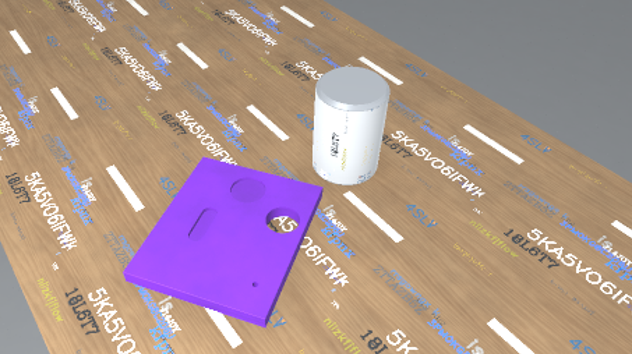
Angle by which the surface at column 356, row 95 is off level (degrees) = 0
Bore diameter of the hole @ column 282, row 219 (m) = 0.035
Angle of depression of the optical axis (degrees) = 45
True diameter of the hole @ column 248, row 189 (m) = 0.038
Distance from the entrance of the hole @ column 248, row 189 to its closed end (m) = 0.004
